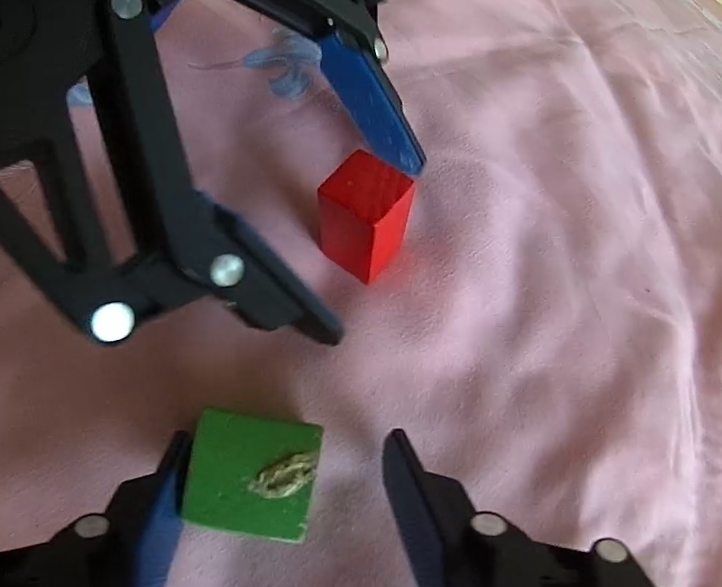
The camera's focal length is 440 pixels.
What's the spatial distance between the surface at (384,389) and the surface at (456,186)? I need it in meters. 0.083 meters
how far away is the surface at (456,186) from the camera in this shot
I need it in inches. 6.4 inches
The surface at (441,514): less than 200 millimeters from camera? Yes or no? yes
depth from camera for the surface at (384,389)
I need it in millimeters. 131 millimeters
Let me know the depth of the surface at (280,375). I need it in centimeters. 12.7 centimeters
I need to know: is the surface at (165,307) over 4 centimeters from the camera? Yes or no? yes
